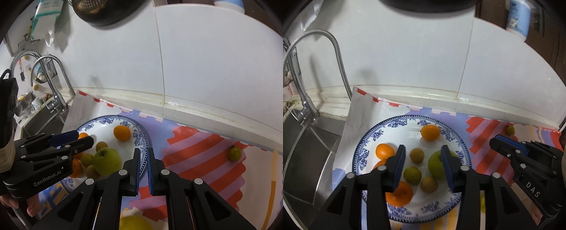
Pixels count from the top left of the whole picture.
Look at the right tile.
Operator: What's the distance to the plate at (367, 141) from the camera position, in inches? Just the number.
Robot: 7.7
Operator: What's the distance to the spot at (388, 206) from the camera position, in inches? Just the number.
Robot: 4.7
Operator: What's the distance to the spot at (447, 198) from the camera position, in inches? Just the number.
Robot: 5.3
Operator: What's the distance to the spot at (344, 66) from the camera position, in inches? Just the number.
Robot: 8.5
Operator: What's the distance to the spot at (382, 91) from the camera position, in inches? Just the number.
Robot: 10.4
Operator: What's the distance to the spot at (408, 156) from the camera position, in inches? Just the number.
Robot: 7.6
